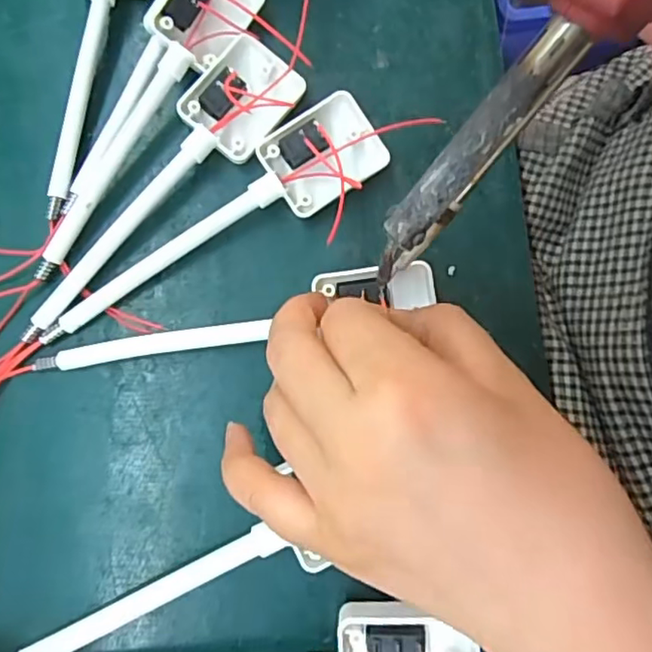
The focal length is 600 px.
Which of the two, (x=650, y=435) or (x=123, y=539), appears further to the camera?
(x=650, y=435)

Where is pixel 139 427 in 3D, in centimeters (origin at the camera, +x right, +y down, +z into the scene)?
(-7.5, 3.9, 24.5)

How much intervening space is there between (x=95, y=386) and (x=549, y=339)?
0.245 meters

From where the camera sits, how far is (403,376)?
6.16 inches

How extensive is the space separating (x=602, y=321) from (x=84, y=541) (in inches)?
10.50

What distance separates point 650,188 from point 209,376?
0.826 ft

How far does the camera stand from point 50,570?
0.781 feet

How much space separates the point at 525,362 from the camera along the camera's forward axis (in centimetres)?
25.1

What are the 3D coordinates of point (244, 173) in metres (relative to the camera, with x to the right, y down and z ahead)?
(-0.036, -0.067, 0.254)

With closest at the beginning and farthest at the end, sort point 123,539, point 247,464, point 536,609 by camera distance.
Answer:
point 536,609
point 247,464
point 123,539

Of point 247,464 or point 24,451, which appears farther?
point 24,451

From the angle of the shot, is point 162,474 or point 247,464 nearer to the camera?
point 247,464

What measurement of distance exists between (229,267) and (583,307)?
20.2cm

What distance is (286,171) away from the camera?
0.251 meters

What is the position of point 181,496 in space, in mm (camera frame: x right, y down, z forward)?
(-56, 64, 244)

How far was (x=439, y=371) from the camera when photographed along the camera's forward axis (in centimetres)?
16.1

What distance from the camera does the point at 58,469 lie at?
0.796 feet

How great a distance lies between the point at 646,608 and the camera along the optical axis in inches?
6.23

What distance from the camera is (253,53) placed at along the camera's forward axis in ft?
0.814

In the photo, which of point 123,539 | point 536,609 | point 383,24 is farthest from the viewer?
point 383,24

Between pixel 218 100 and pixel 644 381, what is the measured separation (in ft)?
0.794

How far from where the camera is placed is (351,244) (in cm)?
25.7

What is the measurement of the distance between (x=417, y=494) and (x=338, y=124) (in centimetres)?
15.5
